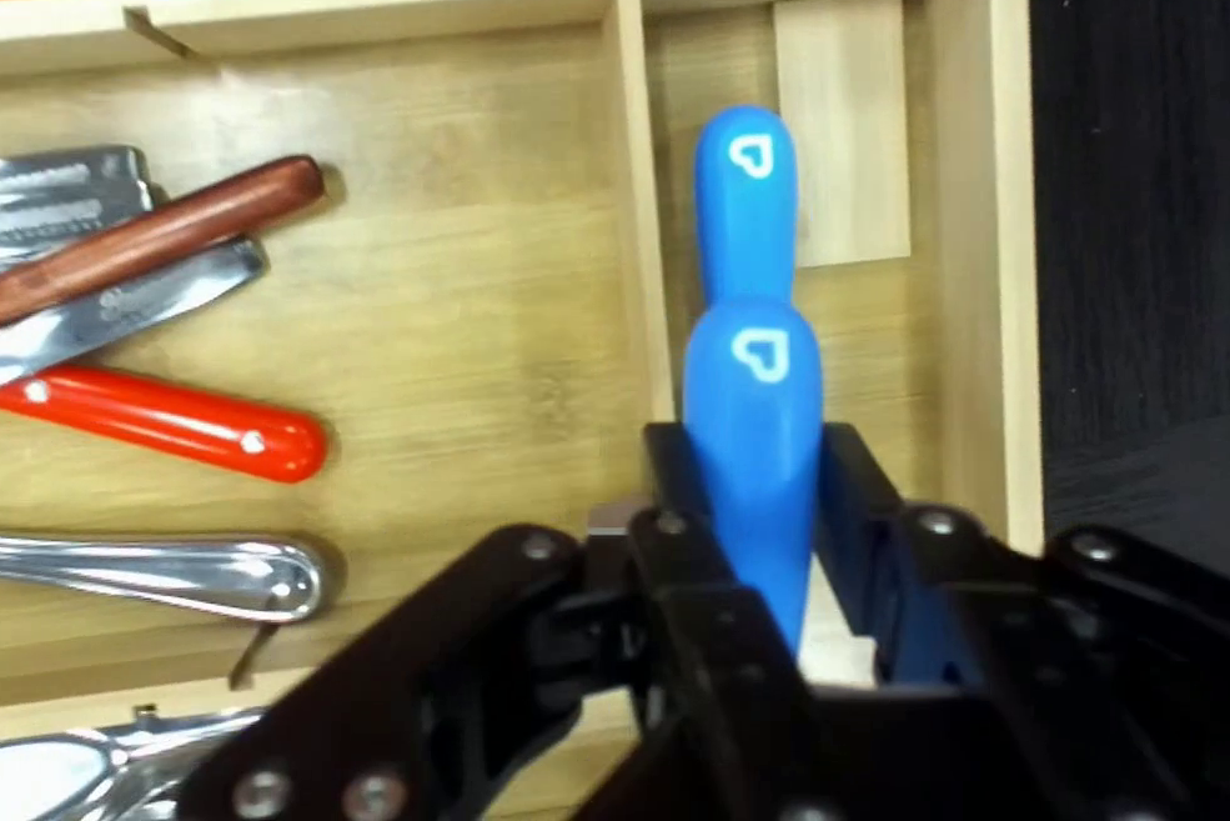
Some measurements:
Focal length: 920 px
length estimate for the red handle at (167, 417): 3.0 inches
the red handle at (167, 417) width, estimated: 0.7 inches
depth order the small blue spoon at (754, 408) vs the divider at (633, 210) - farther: The divider
